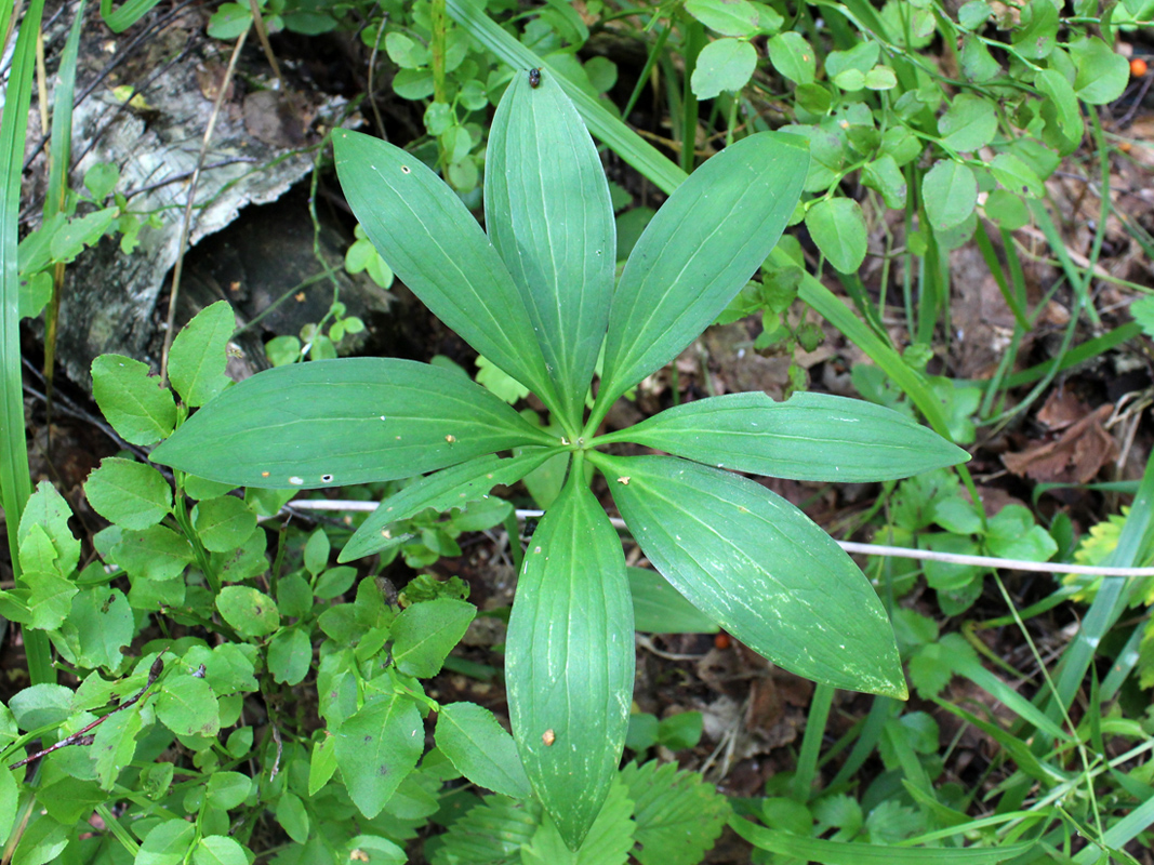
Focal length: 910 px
What does the green lanceolate leaf located at (342, 427) measure across?

About 1.2 inches

At what distance from the camera does the green lanceolate leaf located at (342, 427) appear?

About 8.7 inches

Tell me how far it is between the green lanceolate leaf located at (342, 427) and the thin branch located at (84, 731).

About 3.9 inches

